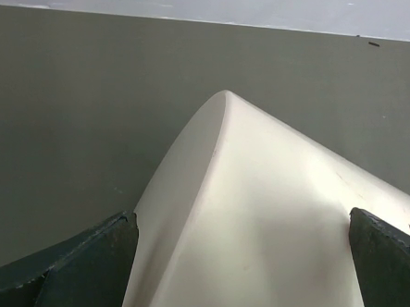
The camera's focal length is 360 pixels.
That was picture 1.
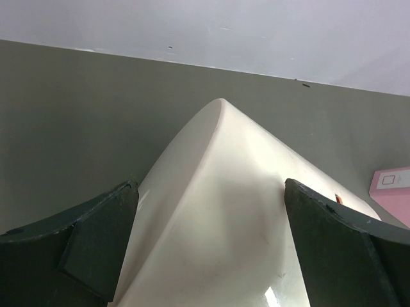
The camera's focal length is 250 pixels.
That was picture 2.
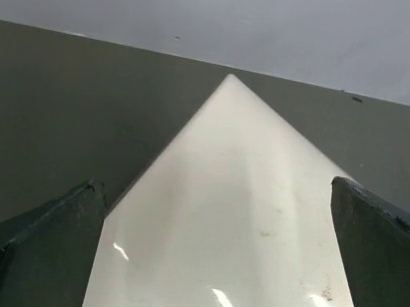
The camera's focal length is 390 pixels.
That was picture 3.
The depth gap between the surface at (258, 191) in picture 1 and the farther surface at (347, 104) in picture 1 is 34.3 cm.
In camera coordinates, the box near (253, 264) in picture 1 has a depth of 12.0 cm.
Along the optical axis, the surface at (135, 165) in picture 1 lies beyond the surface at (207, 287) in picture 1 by 25.2 cm.
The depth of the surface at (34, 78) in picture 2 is 31.9 cm.
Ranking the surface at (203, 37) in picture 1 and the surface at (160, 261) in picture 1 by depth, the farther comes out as the surface at (203, 37) in picture 1.
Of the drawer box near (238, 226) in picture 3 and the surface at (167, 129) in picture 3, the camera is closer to the drawer box near (238, 226) in picture 3.
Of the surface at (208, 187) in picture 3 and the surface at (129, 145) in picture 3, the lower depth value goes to the surface at (208, 187) in picture 3.
